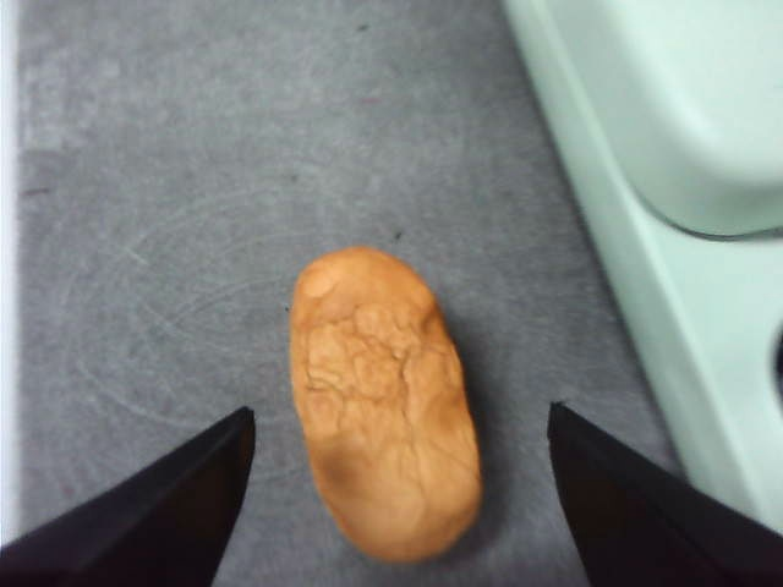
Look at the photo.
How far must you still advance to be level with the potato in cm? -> Approximately 2.6cm.
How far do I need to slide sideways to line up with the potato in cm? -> Looks like 0.6cm left.
